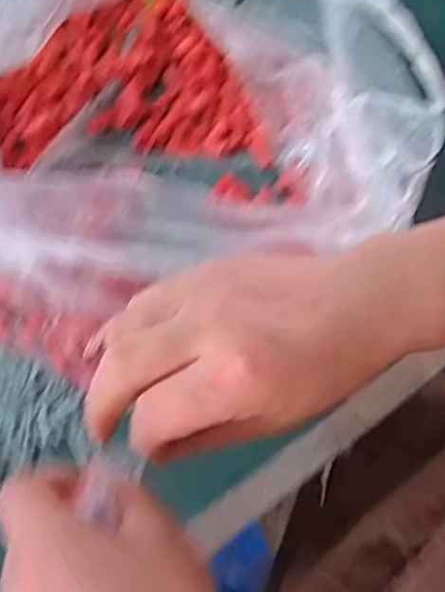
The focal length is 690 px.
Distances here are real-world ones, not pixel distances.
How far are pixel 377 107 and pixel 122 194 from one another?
200mm

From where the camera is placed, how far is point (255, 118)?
51.1 cm

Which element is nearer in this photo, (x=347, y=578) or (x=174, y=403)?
(x=174, y=403)

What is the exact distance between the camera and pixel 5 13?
489mm

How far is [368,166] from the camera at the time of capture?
1.489ft

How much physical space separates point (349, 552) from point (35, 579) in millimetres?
211

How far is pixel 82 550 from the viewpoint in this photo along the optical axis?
272 mm

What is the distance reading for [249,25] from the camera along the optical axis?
52.9cm

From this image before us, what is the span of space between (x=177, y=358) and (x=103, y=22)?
37.7 cm

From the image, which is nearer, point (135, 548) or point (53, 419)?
point (135, 548)

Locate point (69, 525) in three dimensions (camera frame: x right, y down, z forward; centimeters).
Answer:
(-6.2, 9.1, 27.8)

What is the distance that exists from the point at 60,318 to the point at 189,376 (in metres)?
0.165

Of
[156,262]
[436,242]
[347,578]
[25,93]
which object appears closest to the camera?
[436,242]

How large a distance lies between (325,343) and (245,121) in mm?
267

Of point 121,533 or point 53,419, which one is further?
point 53,419

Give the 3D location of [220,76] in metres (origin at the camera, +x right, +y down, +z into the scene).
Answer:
(-0.002, -0.172, 0.532)

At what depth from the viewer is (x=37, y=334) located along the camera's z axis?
1.388ft

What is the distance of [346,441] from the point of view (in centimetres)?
44.0

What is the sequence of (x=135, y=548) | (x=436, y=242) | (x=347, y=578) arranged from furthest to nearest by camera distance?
1. (x=347, y=578)
2. (x=436, y=242)
3. (x=135, y=548)

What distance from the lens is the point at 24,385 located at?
16.96 inches

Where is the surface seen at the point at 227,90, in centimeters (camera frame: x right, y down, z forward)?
(0.4, -16.0, 52.8)

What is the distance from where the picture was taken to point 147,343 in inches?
11.43

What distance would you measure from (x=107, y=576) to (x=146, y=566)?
0.051 ft
